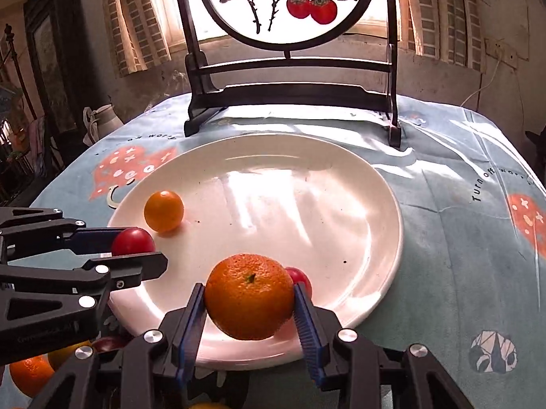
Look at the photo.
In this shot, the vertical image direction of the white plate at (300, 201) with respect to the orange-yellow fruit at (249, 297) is up.
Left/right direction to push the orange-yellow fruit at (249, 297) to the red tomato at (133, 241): left.
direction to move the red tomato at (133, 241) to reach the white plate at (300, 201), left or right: right
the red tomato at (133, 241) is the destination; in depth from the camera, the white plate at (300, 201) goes closer
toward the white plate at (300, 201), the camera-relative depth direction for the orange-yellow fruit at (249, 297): farther
